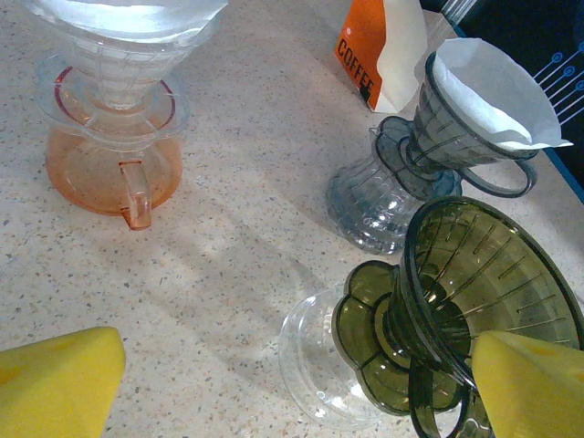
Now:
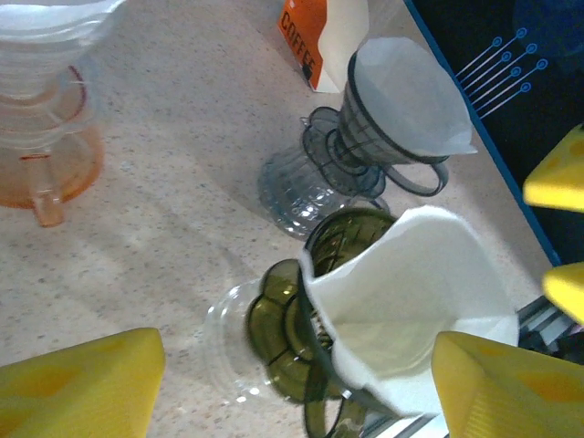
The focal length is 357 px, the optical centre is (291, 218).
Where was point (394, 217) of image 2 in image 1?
[490, 206]
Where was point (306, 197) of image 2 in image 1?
[378, 206]
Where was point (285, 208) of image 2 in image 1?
[355, 219]
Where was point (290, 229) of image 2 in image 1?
[360, 241]
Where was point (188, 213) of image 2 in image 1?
[259, 224]
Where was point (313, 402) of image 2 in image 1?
[420, 406]
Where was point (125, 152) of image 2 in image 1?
[200, 168]
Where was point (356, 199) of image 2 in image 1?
hidden
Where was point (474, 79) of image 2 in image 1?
hidden
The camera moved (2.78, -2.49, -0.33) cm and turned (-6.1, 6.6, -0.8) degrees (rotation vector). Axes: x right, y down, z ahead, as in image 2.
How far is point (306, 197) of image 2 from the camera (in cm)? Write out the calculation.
Match in image 1: (378, 206)
Lens distortion: small
With the camera's turn undone = (378, 206) rotated by (6.1, -6.6, 0.8) degrees = (336, 169)
Shift in x = 336 - 306 = 30 px
Pixels from centre = 336 - 291 = 45 px
Depth = (focal length * move right - pixels from centre * move ahead) / shift = (357 * 2.78 - 45 * (-0.33)) / 30 = (992.46 - (-14.85)) / 30 = 1007.31 / 30 = 33.6 cm
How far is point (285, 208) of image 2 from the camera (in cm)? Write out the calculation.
Match in image 1: (355, 219)
Lens distortion: small
With the camera's turn undone = (355, 219) rotated by (6.1, -6.6, 0.8) degrees = (314, 182)
Shift in x = 314 - 285 = 29 px
Pixels from centre = 314 - 291 = 23 px
Depth = (focal length * move right - pixels from centre * move ahead) / shift = (357 * 2.78 - 23 * (-0.33)) / 29 = (992.46 - (-7.59)) / 29 = 1000.05 / 29 = 34.5 cm
